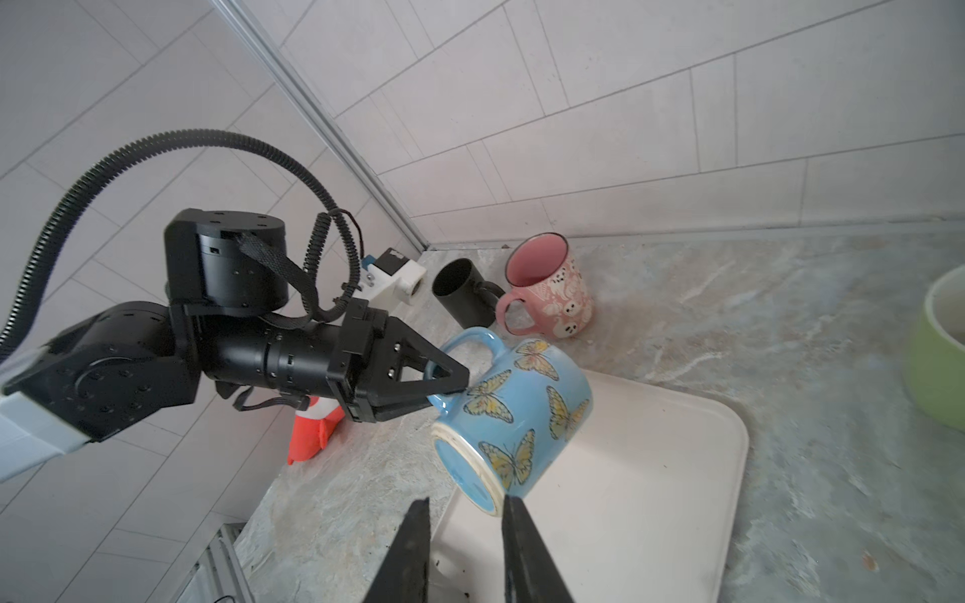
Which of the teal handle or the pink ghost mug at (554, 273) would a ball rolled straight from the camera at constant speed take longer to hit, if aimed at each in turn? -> the pink ghost mug
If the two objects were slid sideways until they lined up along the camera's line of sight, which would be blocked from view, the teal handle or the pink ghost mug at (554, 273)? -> the pink ghost mug
